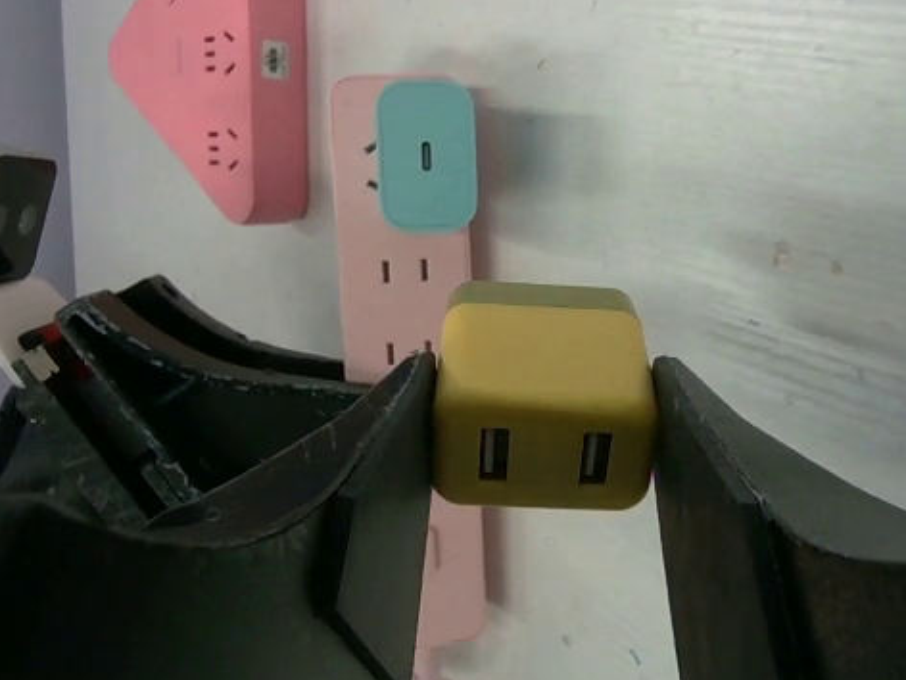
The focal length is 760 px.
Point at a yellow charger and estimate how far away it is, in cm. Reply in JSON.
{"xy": [544, 388], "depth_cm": 13.2}
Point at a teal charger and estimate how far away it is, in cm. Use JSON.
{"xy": [425, 114], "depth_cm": 20.8}
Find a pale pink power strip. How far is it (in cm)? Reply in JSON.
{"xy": [212, 43], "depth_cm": 33.2}
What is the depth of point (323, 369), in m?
0.275
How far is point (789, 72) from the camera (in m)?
0.186
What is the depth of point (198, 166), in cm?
34.8
